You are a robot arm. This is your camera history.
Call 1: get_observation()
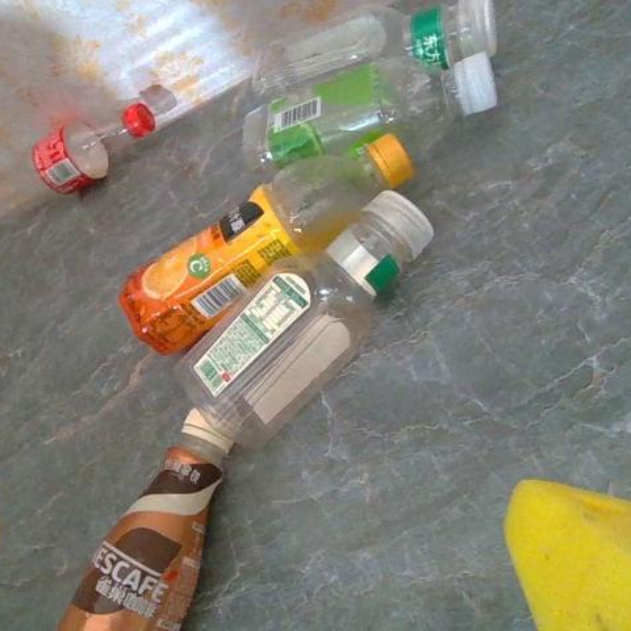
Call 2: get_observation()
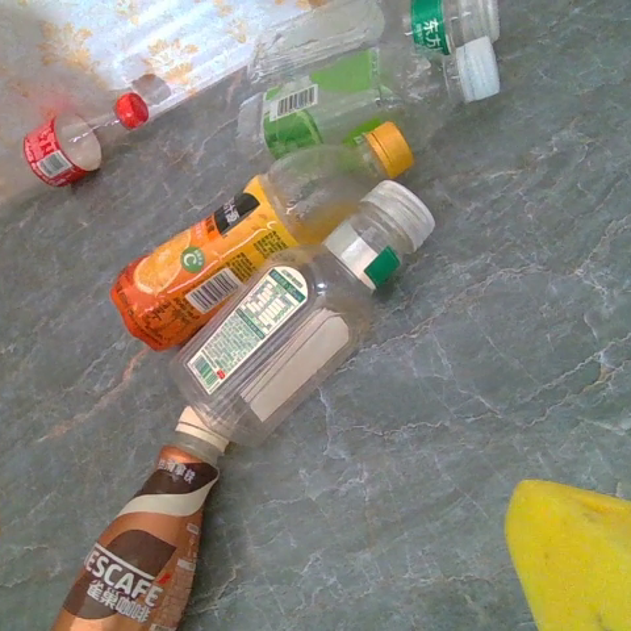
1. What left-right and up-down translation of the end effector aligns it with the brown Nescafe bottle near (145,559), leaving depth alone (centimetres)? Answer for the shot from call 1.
The move is 5.3 centimeters left and 15.6 centimeters down.
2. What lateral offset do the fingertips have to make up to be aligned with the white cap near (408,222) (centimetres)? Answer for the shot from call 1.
It comes to 8.6 centimeters right.
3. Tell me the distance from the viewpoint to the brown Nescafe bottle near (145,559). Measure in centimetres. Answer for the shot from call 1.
Somewhere near 26.2 centimeters.
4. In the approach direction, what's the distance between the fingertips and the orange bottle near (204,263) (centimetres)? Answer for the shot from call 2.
About 22.4 centimeters along the axis.
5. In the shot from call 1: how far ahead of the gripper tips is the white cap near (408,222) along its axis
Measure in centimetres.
20.1 centimeters forward.
